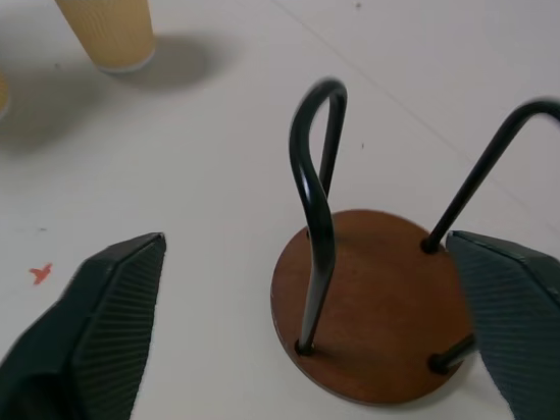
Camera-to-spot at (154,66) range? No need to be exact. About 13in.
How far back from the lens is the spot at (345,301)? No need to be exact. It's 9in away.
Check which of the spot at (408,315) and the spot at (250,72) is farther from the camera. The farther one is the spot at (250,72).
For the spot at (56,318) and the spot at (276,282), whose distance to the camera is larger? Farther: the spot at (276,282)
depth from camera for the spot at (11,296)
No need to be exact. It's about 9in away.
